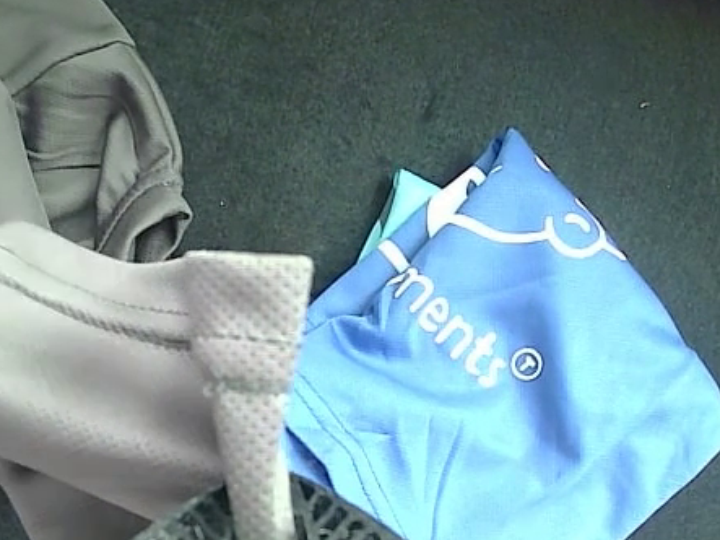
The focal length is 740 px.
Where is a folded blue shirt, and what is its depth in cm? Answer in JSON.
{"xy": [517, 396], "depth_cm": 29.9}
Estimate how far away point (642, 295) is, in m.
0.31
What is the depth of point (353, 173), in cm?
31.5
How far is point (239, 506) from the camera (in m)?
0.12
